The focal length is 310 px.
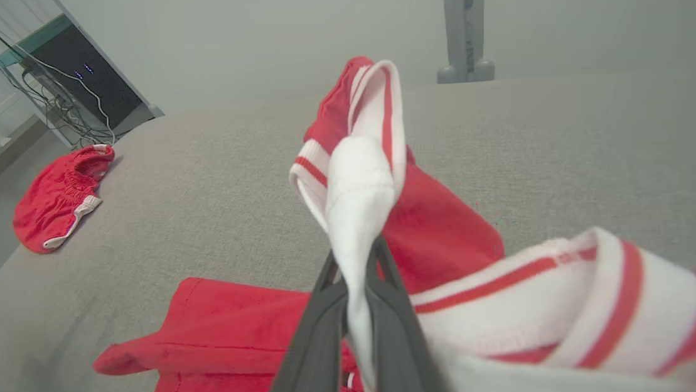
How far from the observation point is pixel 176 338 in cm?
20.0

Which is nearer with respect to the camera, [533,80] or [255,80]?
[533,80]

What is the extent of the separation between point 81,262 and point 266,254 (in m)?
0.271

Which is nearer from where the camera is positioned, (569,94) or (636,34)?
(569,94)

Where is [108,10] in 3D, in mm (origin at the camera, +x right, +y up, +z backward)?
(-599, 463, -786)

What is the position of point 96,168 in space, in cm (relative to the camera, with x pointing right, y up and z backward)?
(-40.2, 4.4, -49.6)

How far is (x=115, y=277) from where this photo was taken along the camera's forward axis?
1.081 feet

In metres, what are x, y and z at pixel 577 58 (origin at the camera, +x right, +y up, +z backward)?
(0.417, 0.251, -0.555)

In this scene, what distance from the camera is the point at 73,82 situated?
1233 mm

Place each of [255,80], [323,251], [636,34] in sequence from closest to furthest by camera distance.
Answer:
[323,251], [636,34], [255,80]

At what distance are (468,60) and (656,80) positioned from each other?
0.379 metres

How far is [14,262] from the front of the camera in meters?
0.440

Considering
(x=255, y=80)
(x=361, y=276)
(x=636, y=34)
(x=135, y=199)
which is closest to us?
(x=361, y=276)

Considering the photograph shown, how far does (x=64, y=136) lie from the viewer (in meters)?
1.434

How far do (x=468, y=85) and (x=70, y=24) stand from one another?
1529 millimetres

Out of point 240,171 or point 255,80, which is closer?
point 240,171

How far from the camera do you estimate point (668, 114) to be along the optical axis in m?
0.253

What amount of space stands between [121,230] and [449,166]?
1.285 ft

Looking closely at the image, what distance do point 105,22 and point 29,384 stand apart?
2.923ft

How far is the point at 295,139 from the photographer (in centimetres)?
38.8

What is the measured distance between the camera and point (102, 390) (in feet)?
0.835

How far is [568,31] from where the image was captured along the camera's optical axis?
1.737 feet

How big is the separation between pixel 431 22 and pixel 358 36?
5.87 inches
